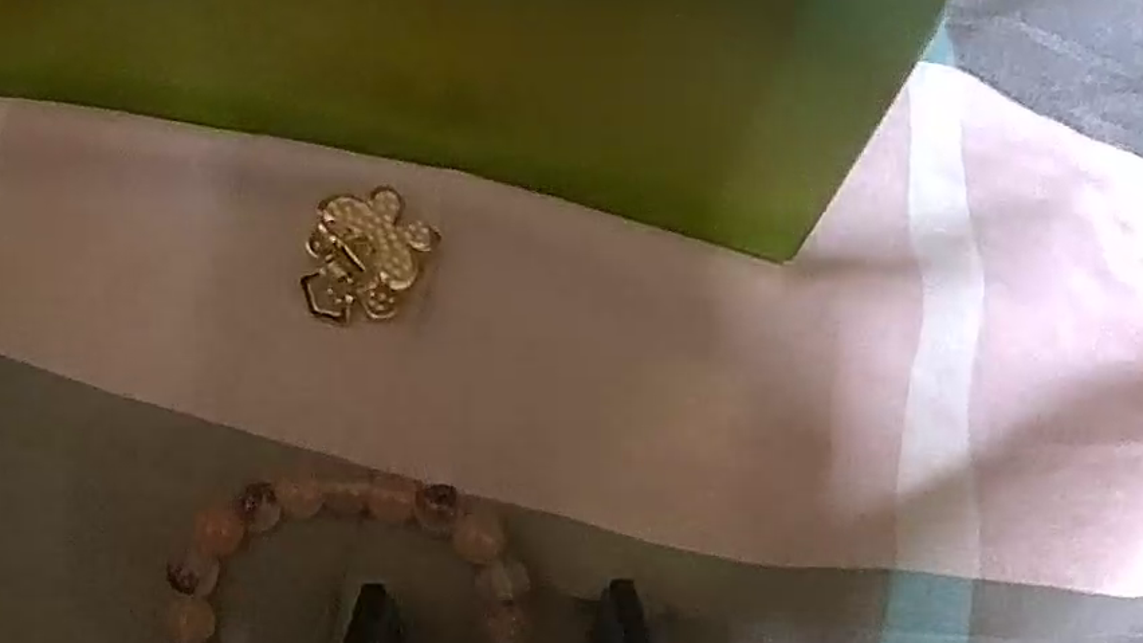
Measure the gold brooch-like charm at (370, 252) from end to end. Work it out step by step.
Actual size ≈ 2.4 cm
Edges: (360, 319), (381, 186)
Size in the image = √((381 − 360)² + (319 − 186)²) = 135 px
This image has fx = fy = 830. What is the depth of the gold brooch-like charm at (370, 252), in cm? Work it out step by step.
Depth = focal length × actual size ÷ size in the image = 830 × 2.4 ÷ 135 = 14.8 cm
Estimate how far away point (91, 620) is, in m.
0.120
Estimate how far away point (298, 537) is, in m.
0.128
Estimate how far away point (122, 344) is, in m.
0.138
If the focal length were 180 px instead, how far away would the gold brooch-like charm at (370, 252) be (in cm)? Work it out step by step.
Depth = focal length × actual size ÷ size in the image = 180 × 2.4 ÷ 135 = 3.2 cm
